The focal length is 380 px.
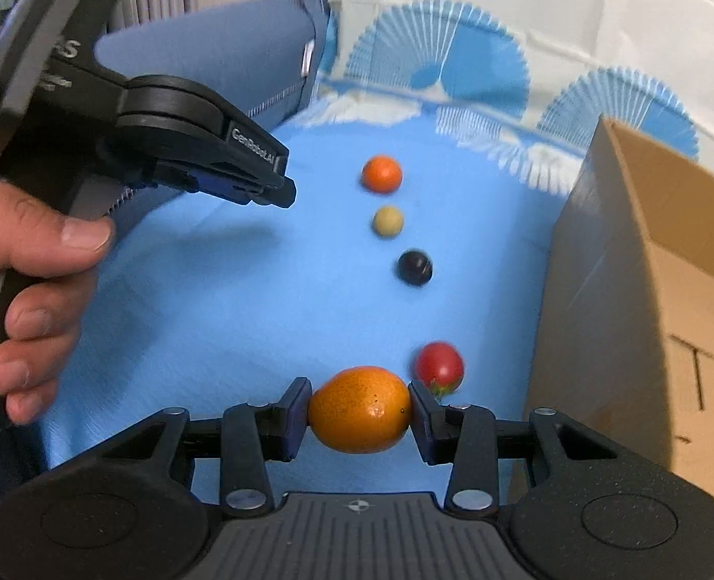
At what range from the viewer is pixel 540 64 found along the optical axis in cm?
42.4

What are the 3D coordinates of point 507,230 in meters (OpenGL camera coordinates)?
(0.146, 0.058, -0.350)

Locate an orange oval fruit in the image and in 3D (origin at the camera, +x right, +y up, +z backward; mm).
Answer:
(360, 408), at (1, -37, -116)

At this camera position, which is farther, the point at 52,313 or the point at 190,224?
the point at 190,224

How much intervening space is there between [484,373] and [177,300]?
0.23 metres

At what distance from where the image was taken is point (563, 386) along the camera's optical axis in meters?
0.18

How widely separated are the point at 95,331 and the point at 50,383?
139 millimetres

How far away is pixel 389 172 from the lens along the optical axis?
358 millimetres

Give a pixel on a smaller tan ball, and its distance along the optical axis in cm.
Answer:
(388, 220), 32.2 cm

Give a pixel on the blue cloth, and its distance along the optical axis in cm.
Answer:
(241,313), 26.3 cm

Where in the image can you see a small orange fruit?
(382, 173)

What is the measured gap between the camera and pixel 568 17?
371 millimetres

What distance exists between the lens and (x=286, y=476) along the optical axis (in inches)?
7.51

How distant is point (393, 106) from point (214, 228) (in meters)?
0.36

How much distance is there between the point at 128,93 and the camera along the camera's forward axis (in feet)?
0.34

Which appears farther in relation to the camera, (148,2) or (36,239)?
(148,2)

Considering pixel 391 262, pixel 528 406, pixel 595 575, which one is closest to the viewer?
pixel 595 575

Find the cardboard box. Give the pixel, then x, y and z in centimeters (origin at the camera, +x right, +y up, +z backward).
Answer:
(636, 281), at (12.1, 0.4, -13.4)

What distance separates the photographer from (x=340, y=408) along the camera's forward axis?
0.12 meters

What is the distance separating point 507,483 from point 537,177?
1.191ft

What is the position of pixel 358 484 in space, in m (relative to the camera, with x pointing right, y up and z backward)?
(0.001, -0.106, -0.190)

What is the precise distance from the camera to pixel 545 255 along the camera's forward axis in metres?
0.33
